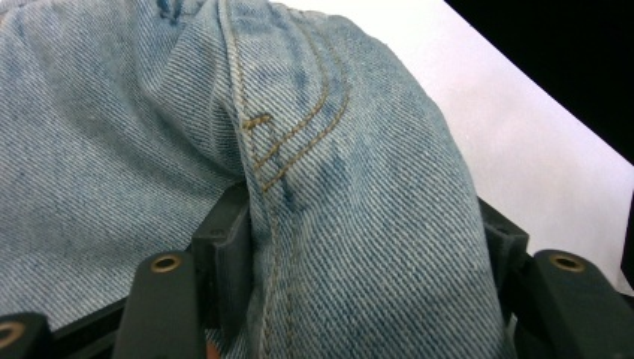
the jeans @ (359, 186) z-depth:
7 cm
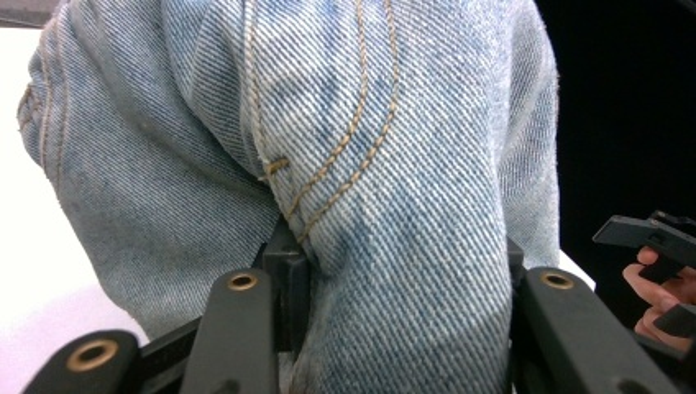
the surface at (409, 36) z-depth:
7 cm
